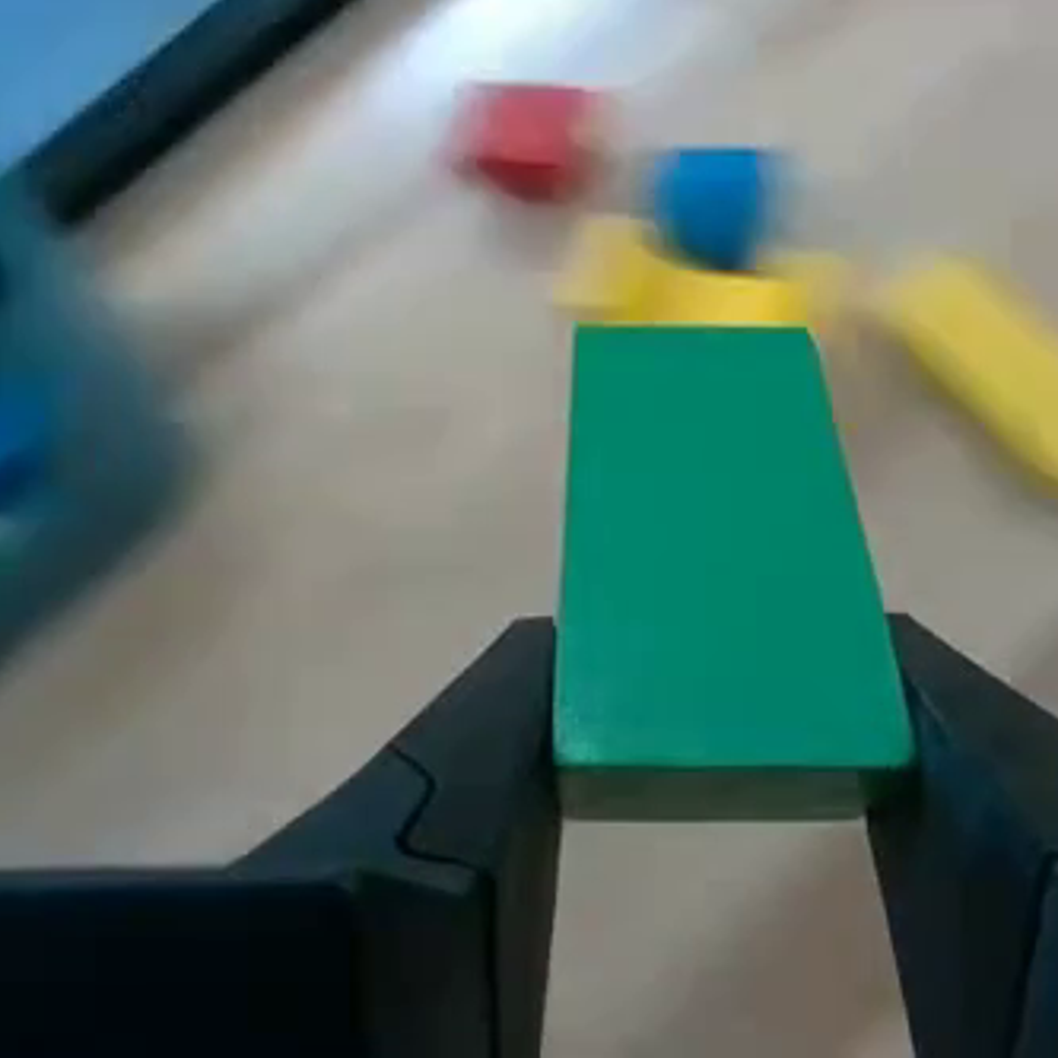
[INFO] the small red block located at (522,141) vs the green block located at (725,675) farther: The small red block.
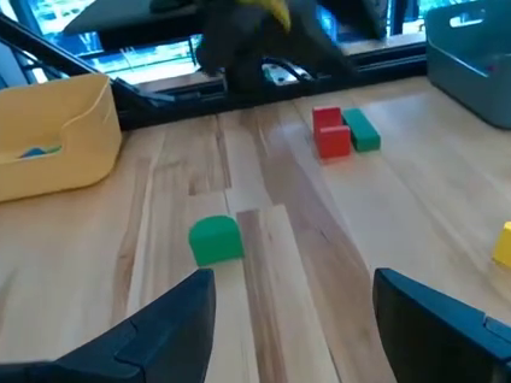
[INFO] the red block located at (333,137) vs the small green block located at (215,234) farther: The red block.
